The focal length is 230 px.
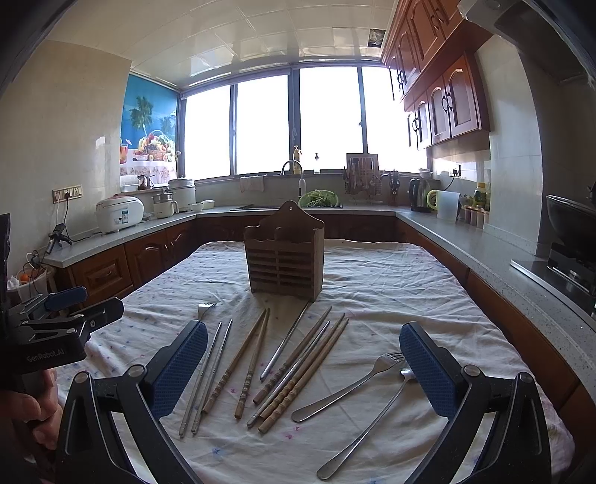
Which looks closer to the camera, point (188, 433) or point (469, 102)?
point (188, 433)

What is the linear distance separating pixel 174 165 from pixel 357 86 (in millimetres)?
2122

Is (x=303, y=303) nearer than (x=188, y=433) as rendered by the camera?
No

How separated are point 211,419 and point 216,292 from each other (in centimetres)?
32.3

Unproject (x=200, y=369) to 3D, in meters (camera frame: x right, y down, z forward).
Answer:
(-0.135, 0.151, 0.256)

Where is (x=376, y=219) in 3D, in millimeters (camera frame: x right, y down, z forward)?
(471, -233, 1409)

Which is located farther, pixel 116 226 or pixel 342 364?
pixel 116 226

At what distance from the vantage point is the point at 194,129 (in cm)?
212.2

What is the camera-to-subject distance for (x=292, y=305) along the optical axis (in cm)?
42.2

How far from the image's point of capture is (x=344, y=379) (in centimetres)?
24.5

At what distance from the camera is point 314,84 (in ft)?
6.017

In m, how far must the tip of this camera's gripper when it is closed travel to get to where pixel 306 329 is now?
0.237

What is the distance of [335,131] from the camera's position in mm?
1954

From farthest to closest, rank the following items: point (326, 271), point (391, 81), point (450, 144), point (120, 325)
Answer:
point (391, 81) > point (450, 144) > point (326, 271) > point (120, 325)

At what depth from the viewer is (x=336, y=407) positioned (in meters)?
0.204

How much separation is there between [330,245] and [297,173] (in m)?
1.379

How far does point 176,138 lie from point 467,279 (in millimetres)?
2832

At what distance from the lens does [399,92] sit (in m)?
1.386

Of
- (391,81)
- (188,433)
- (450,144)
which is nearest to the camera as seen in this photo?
(188,433)

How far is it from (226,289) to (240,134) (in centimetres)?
215.9

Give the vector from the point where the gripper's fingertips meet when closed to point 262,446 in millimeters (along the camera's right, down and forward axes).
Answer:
(-39, 142, 27)

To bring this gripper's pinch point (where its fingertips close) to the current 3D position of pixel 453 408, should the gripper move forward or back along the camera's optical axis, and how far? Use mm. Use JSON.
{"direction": "back", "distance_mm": 77}

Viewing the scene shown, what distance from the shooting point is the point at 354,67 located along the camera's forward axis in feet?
5.561

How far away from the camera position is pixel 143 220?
4.704ft

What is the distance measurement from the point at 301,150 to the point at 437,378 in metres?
2.232

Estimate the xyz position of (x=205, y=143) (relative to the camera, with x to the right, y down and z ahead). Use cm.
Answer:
(-107.6, -123.6, 216.3)

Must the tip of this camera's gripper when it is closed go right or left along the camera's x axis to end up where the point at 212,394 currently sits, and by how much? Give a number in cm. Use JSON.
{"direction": "left", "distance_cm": 10.5}
